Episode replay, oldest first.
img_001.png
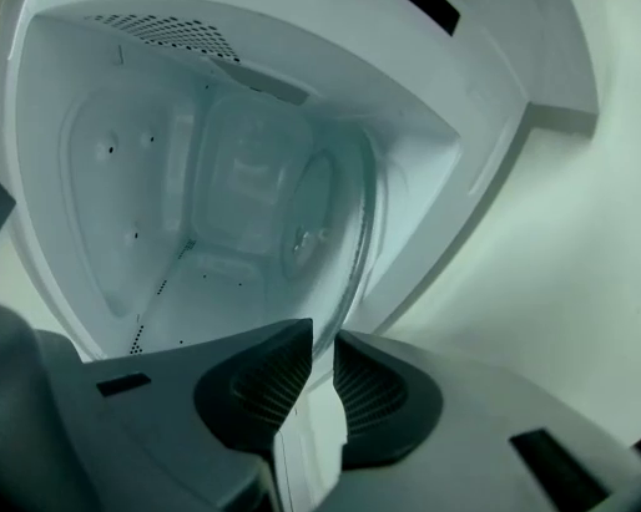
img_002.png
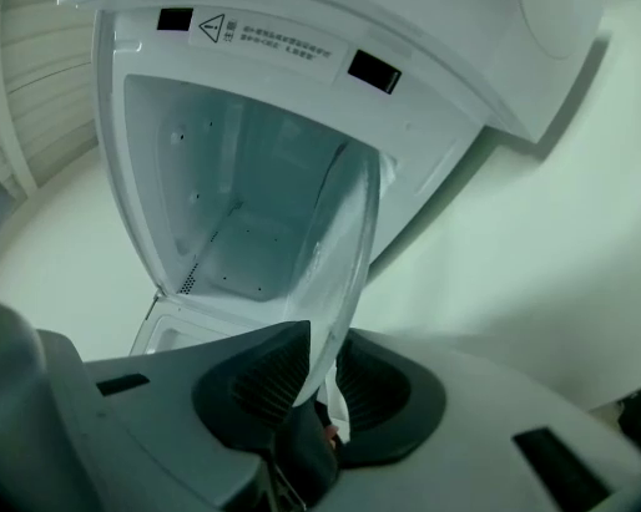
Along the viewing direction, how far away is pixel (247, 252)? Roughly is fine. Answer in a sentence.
The depth of pixel (247, 252) is 35 cm.
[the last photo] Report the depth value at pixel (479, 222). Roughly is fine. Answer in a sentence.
Pixel (479, 222) appears at a camera distance of 9 cm.
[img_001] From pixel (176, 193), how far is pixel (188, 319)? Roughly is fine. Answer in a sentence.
The estimated distance from pixel (188, 319) to pixel (176, 193) is 18 cm.
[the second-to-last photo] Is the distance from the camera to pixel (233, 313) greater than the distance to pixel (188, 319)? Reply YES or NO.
YES
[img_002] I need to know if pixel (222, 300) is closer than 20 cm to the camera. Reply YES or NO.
NO
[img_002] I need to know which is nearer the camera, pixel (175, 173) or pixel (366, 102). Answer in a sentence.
Comparing pixel (175, 173) with pixel (366, 102), the nearer to the camera is pixel (366, 102).
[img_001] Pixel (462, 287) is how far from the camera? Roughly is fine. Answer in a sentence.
As far as I can tell, pixel (462, 287) is 9 cm from the camera.
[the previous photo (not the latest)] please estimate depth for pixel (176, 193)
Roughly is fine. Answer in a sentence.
Pixel (176, 193) is at a depth of 23 cm.
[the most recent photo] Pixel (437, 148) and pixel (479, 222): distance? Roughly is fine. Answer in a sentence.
Between pixel (437, 148) and pixel (479, 222), the distance is 5 cm.
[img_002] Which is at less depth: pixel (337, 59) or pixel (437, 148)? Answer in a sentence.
Between pixel (337, 59) and pixel (437, 148), the one closer to the camera is pixel (337, 59).
